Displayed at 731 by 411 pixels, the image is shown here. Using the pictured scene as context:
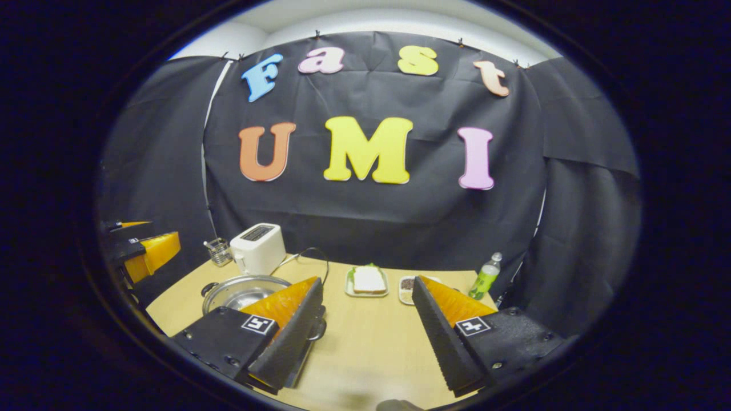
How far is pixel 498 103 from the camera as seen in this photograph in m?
0.553

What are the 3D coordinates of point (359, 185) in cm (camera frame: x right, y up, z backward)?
(-3.0, 11.4, -75.1)

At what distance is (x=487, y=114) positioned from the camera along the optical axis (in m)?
0.589

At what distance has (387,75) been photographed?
605 mm

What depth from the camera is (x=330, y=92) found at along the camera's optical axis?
654 mm

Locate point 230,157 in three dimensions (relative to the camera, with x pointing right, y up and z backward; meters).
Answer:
(-0.612, 0.266, -0.622)

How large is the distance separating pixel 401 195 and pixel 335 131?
1.366ft

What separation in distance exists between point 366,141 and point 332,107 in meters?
0.241

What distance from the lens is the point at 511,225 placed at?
695 millimetres

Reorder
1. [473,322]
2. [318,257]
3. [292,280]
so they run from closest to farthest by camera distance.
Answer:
[473,322], [292,280], [318,257]

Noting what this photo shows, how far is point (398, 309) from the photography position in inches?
18.63

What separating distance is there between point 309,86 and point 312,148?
366 mm

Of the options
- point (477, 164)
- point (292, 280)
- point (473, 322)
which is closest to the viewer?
point (473, 322)

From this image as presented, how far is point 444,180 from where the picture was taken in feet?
2.298

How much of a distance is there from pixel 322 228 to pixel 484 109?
0.978m

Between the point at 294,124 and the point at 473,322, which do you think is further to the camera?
the point at 294,124

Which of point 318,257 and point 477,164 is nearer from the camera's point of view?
point 477,164

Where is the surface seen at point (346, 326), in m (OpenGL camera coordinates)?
(-0.054, -0.358, -0.402)

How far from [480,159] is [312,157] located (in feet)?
2.378

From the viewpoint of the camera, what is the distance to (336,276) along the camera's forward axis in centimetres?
61.5

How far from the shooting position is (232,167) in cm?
63.7

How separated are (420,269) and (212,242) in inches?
38.72

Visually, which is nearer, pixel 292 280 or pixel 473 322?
pixel 473 322
